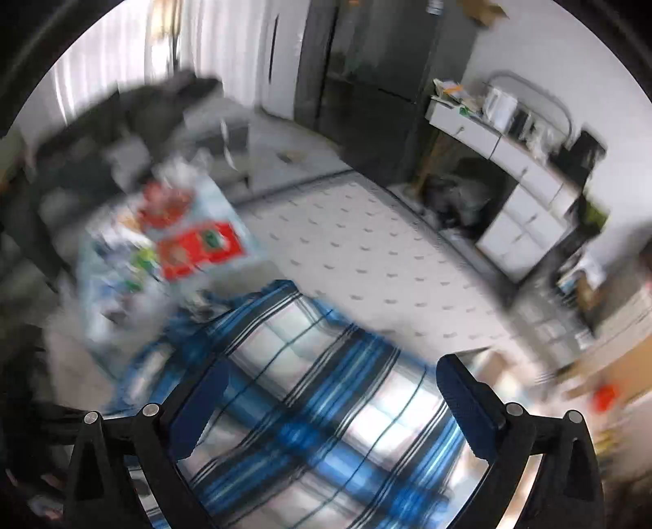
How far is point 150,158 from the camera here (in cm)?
74.8

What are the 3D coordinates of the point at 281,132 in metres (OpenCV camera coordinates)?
(-0.432, -1.259, 1.853)

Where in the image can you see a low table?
(229,212)

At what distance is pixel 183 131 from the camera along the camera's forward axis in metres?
0.840

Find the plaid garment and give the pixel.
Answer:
[310,391]

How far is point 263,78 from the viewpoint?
1863 mm

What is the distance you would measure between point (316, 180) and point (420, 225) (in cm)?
69.3

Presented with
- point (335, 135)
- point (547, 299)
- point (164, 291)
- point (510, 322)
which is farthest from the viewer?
point (335, 135)

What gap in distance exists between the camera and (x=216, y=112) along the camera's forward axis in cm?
97.8

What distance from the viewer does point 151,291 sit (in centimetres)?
52.2

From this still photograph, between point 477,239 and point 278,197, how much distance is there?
115.1cm

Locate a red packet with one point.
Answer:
(200, 248)

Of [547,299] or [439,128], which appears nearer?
[547,299]

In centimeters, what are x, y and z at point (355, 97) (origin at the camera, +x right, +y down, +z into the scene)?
(15.7, -119.8, 132.0)

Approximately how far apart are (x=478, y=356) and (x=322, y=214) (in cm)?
103.6

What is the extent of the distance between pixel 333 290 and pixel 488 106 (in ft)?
3.709

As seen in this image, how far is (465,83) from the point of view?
3.300 ft

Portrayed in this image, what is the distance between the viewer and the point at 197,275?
610 mm

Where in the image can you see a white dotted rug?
(367, 252)

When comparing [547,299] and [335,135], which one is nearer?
[547,299]

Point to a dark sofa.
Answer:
(133, 110)

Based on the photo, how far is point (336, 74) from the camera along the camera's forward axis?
135.4cm
